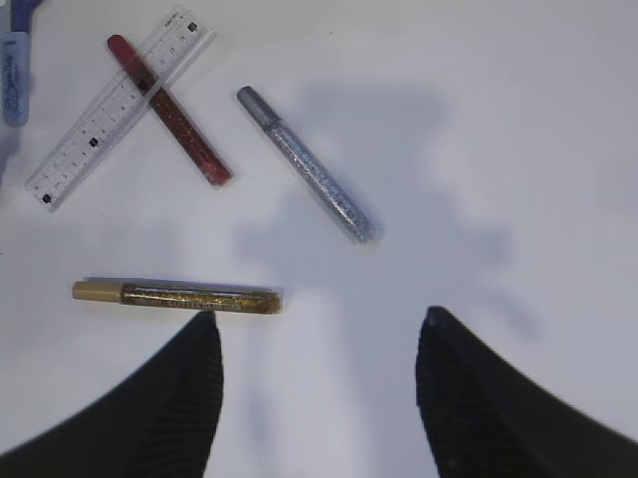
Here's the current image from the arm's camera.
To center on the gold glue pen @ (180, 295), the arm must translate left.
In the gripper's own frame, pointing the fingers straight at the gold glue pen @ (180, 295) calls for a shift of 8.0 centimetres to the left and 9.3 centimetres down.
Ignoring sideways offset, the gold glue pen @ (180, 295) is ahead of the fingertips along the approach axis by 15.7 centimetres.
